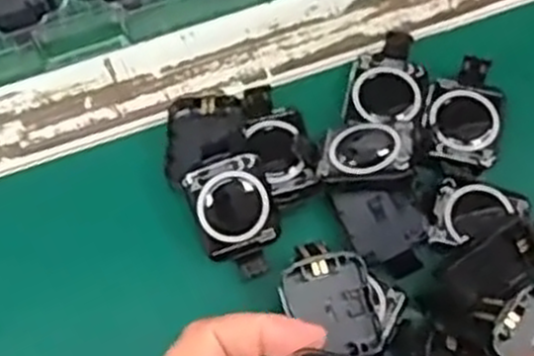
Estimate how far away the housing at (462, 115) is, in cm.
33.1
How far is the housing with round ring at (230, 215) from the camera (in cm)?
31.2
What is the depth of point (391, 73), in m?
0.325
